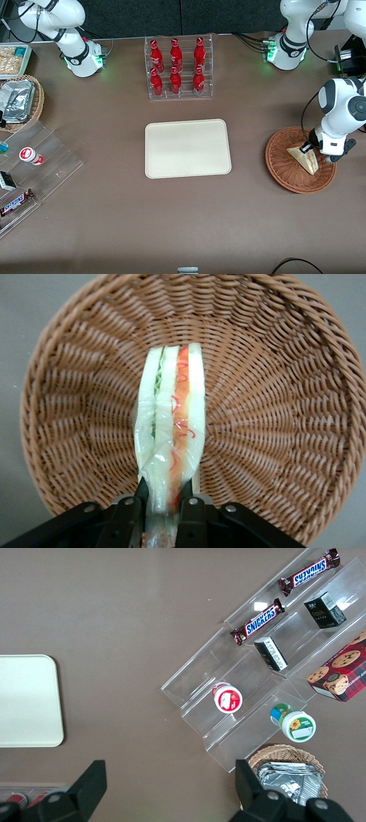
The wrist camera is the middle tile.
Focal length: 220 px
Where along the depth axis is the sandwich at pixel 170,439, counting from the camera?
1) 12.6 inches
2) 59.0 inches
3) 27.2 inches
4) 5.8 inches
4) 5.8 inches
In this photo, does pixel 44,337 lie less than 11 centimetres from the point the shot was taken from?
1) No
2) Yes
1) No
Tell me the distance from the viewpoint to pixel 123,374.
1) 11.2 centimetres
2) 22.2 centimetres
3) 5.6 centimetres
2) 22.2 centimetres
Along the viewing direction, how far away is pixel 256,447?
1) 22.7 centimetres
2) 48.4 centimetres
1) 22.7 centimetres
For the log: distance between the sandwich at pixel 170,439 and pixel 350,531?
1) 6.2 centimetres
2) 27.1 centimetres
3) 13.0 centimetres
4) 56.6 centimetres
2) 27.1 centimetres
